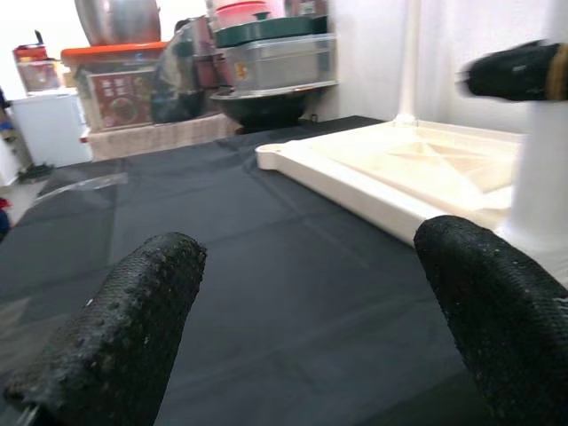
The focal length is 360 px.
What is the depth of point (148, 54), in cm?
127.5
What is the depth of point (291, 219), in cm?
46.4
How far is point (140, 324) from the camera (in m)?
0.07
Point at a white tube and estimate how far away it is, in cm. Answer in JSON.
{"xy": [535, 226], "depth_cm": 24.6}
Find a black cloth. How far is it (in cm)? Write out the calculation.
Pixel: (513, 74)
Edges: (473, 63), (548, 74)
Size in the image = sqrt((548 - 473)^2 + (74 - 63)^2) = 76 px
Actual size: about 4.4 cm
Distance = focal length * actual size / size in the image = 360 * 4.4 / 76 = 20.8 cm
